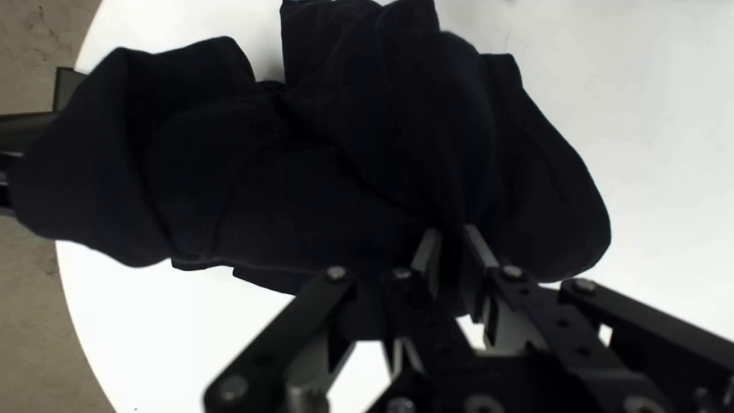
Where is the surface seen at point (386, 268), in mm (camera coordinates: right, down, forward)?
(7, 24, 168)

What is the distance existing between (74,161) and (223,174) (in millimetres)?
59

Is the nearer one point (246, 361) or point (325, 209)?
point (246, 361)

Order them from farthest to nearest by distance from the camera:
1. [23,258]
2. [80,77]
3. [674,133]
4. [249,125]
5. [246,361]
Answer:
[23,258] > [674,133] > [80,77] > [249,125] > [246,361]

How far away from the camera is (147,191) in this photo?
17.7 centimetres

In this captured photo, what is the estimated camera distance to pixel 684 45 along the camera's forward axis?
0.386 metres

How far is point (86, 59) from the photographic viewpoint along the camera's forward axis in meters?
0.379

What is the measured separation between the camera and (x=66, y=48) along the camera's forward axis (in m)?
1.007

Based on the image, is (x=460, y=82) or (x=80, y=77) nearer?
(x=460, y=82)

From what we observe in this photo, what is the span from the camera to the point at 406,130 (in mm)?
170

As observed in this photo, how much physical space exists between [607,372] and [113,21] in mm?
443

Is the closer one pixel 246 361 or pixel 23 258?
pixel 246 361

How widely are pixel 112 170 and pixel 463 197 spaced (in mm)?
144

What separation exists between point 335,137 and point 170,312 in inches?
13.75

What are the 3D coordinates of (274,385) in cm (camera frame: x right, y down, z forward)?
(-1.9, 3.6, 8.6)

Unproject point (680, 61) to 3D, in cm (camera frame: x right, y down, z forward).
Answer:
(28.8, -13.6, 39.0)

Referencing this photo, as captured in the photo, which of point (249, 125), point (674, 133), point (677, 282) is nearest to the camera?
point (249, 125)

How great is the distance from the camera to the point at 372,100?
0.184m

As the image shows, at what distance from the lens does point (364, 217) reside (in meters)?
0.168

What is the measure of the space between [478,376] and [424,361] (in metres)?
0.013

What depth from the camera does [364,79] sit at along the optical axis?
0.188m

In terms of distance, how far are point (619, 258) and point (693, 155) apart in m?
0.123

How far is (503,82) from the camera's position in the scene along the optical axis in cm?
19.8
